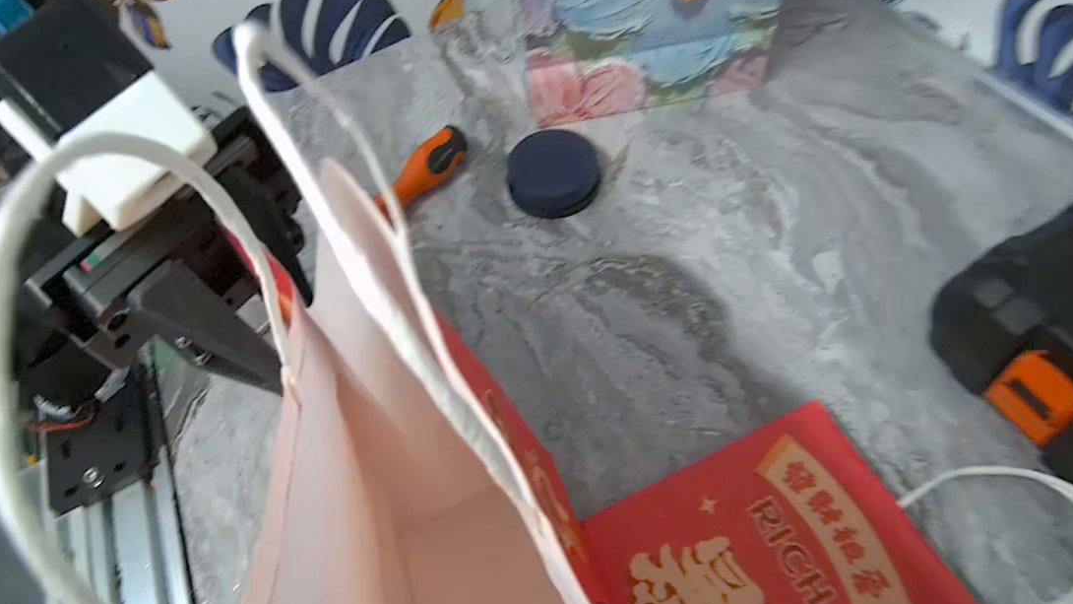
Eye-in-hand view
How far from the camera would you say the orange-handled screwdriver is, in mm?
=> 584
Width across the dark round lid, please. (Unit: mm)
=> 78
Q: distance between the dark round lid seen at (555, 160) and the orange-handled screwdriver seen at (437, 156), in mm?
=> 105
